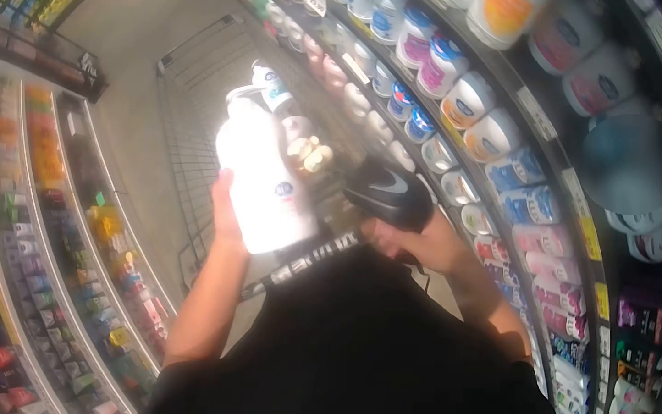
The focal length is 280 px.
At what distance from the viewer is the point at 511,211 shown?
59.4 cm

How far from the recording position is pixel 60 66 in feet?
3.373

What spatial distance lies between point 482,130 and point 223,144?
538mm

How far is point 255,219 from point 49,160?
1.479 metres

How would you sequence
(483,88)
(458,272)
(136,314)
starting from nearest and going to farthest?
(458,272), (483,88), (136,314)

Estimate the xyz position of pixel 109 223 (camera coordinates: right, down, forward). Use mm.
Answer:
(-1174, 93, 1170)

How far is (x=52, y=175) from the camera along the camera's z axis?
0.882 m

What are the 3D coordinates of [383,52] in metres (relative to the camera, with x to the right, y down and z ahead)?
(0.160, -0.412, 0.675)

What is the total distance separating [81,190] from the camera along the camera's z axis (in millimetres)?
1067

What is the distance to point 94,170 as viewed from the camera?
1211 mm

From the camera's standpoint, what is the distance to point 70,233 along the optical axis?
2.849 ft

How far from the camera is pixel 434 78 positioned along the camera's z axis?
577 millimetres

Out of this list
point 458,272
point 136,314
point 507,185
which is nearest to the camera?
point 458,272

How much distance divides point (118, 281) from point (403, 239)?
1.382 m

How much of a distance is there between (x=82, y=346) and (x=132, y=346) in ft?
0.927

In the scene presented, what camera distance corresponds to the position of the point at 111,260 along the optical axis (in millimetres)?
1086

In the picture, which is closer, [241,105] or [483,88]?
[241,105]

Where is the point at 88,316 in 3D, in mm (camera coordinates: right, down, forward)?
(-982, 475, 781)

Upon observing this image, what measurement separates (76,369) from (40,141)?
1186 millimetres

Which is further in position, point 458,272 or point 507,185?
point 507,185

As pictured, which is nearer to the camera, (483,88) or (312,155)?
(483,88)

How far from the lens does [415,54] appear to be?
600 millimetres

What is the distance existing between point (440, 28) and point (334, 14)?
1.422 ft
